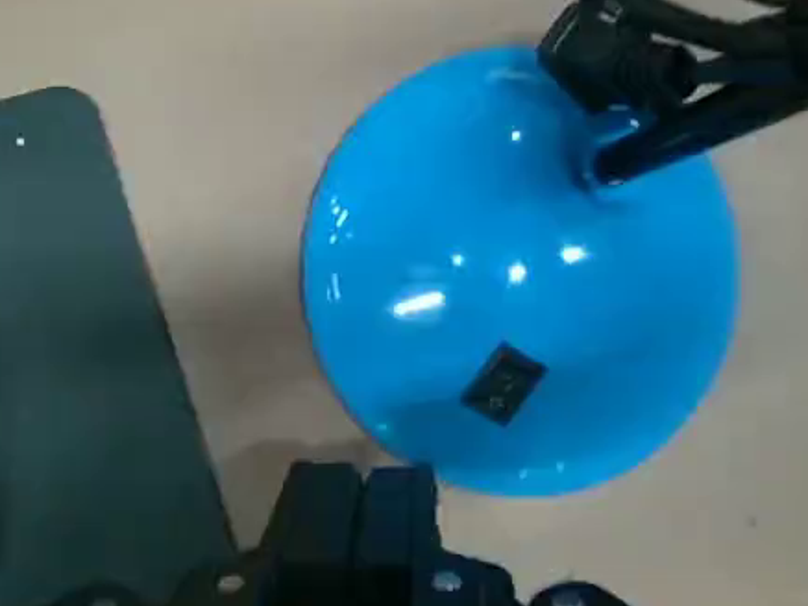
**Question:** Not the length, the width: how wide is the small black switch at (x=505, y=385), in m?
**Answer:** 0.015 m

**Question:** what depth is the small black switch at (x=505, y=385) at
Report lengths in m.
**Answer:** 0.190 m

